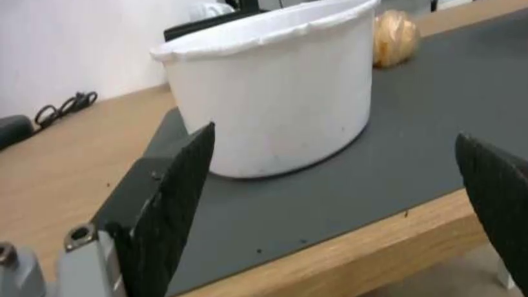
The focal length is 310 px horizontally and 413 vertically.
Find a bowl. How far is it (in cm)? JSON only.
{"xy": [277, 92], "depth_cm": 23.7}
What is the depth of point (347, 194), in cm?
23.9
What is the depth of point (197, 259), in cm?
21.3
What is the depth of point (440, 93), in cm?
35.6
